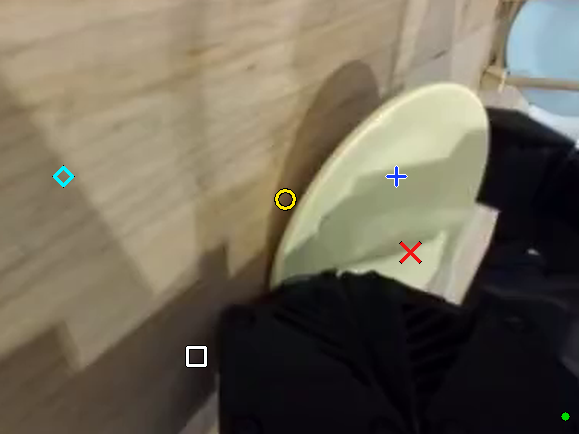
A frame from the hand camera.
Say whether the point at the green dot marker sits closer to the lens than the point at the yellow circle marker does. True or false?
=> true
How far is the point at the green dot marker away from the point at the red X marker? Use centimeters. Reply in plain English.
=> About 9.1 cm.
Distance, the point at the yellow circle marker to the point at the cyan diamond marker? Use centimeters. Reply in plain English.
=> I get 8.7 cm.
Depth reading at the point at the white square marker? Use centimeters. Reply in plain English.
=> That's 15.4 cm.
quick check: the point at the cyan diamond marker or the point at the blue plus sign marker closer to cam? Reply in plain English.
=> the point at the cyan diamond marker
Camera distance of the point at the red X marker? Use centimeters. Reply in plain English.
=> Estimated at 22.3 cm.
